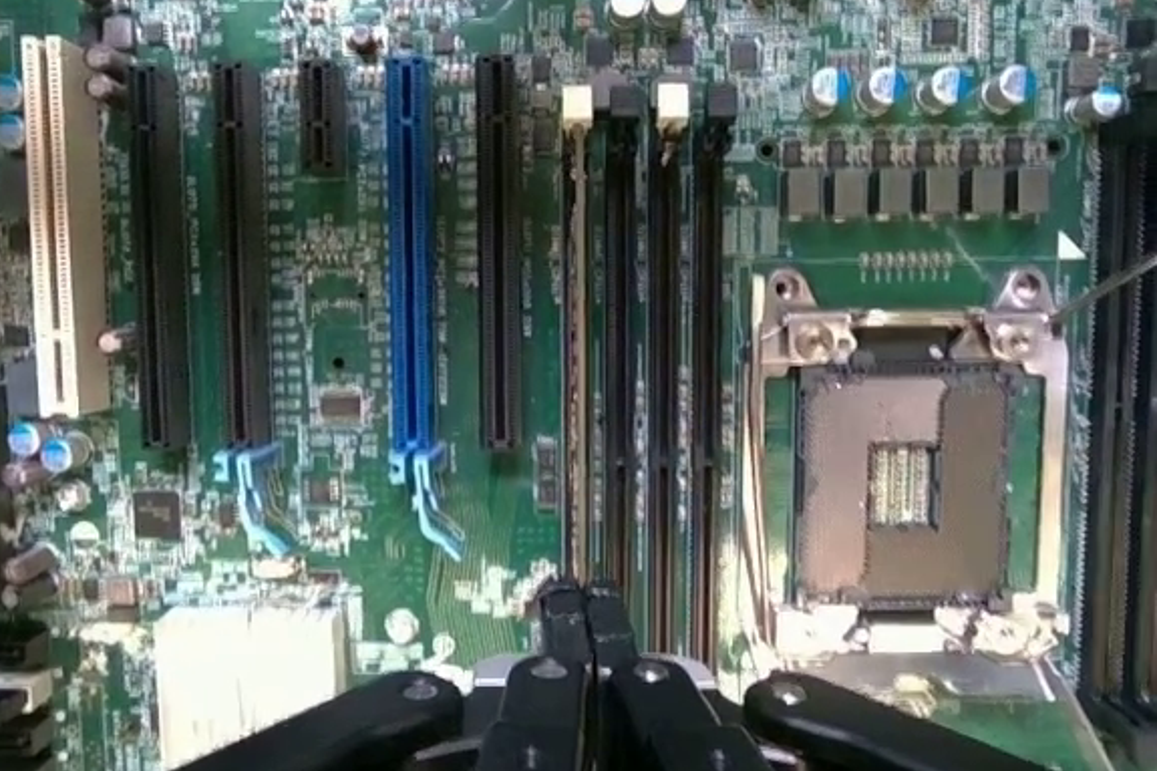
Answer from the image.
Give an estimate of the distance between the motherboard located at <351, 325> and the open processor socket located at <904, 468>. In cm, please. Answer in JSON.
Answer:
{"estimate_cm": 13.7}
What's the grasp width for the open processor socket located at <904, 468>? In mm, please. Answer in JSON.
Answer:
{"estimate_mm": 75}
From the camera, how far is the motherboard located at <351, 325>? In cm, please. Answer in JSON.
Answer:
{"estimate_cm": 19.2}
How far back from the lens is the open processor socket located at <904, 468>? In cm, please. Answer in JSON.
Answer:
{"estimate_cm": 18.8}
